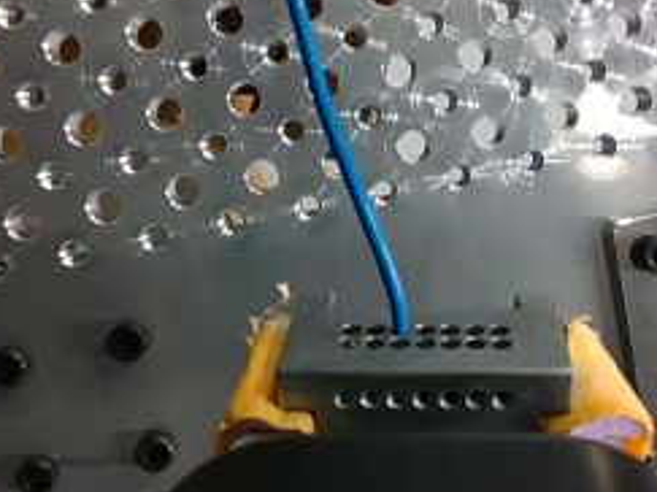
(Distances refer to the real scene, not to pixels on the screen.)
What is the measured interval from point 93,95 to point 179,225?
0.04 m

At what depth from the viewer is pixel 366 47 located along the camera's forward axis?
20.7cm

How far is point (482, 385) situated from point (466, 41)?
12.2 centimetres

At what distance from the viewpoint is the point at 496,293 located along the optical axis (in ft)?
0.71

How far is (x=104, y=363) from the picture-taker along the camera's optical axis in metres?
0.22

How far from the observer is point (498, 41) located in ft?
0.68

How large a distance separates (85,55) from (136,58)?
0.01 metres

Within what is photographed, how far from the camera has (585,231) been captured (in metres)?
0.21

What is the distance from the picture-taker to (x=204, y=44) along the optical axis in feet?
0.68

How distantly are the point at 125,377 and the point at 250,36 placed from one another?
3.69 inches

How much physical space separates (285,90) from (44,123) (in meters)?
0.06

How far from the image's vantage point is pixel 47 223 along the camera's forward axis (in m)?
0.21

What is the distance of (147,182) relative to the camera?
0.21 m

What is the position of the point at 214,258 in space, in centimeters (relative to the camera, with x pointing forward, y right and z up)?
(21.5, -2.9, -0.3)

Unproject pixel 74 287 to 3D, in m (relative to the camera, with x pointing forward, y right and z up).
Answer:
(0.216, -0.064, -0.011)

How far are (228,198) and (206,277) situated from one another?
21 millimetres

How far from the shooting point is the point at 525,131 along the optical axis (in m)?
0.21

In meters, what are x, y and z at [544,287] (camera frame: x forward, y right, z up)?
(0.217, 0.059, -0.011)
